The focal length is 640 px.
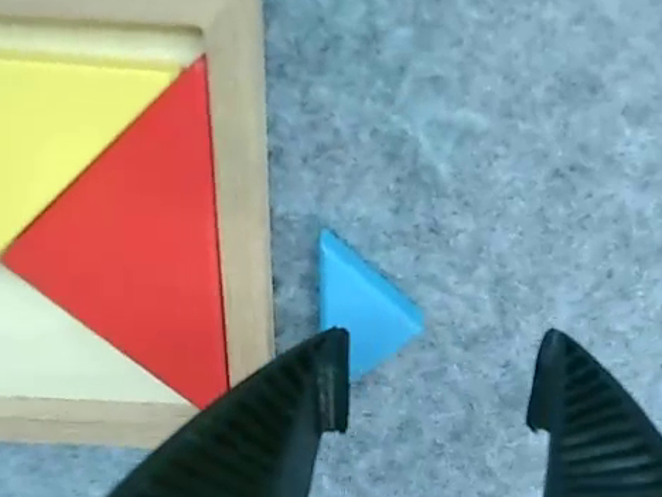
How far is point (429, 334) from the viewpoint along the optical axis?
16.2cm

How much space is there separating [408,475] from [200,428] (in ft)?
0.363

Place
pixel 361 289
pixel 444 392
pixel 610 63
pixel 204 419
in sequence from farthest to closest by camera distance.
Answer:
pixel 444 392, pixel 361 289, pixel 610 63, pixel 204 419

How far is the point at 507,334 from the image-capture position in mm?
160

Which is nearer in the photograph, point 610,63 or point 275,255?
point 610,63

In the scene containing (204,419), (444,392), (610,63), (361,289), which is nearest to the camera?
(204,419)

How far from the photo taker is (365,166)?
14.0 cm

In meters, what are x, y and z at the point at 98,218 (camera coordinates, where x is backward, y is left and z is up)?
(-0.141, 0.049, 0.006)

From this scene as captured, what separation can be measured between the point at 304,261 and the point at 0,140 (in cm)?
6.7

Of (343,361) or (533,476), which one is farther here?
(533,476)

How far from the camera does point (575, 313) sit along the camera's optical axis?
0.155 m

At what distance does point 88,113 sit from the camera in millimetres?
129

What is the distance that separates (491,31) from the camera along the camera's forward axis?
0.406ft

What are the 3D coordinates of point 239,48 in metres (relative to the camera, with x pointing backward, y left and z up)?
(-0.121, 0.017, 0.037)

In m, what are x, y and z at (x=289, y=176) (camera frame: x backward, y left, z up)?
(-0.143, 0.009, 0.016)

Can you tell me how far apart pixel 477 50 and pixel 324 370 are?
0.229ft

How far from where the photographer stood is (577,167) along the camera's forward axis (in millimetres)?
136

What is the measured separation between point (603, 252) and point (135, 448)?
5.51 inches

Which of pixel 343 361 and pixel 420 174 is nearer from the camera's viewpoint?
pixel 343 361

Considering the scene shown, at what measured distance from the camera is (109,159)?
133mm

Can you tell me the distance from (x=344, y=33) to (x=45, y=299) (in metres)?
0.098

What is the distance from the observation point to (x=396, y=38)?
12.6 centimetres

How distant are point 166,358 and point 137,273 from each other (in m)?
0.024
